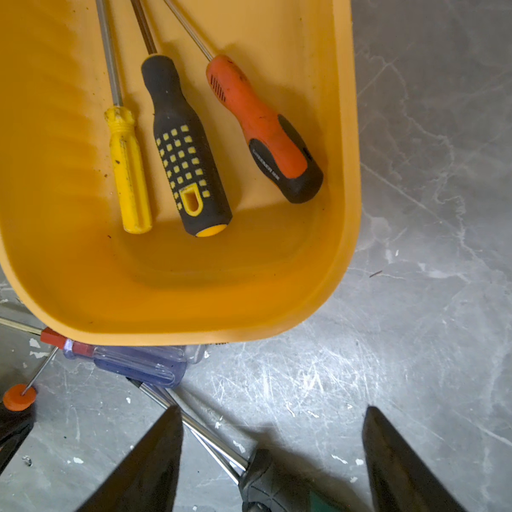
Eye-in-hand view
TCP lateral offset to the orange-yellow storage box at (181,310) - Left: 4.3 centimetres
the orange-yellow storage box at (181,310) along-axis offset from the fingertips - 5.8 centimetres
